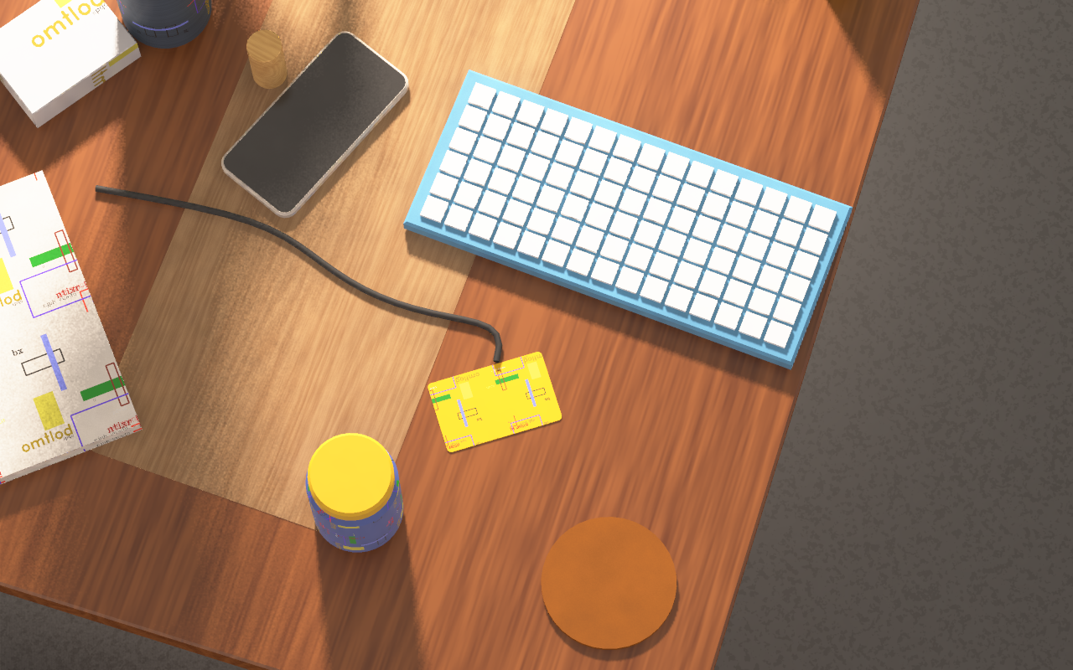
camera-to-card at 495,402 distance: 2.37 m
est. distance the cylinder at 266,59 to the card at 495,402: 0.30 m
the cylinder at 266,59 depth value: 2.39 m
the jar at 355,492 camera range: 2.25 m
pixel 315,32 distance from the jar at 355,492: 0.40 m
sensor-to-pixel 816,341 distance: 3.27 m
pixel 843,47 depth: 2.45 m
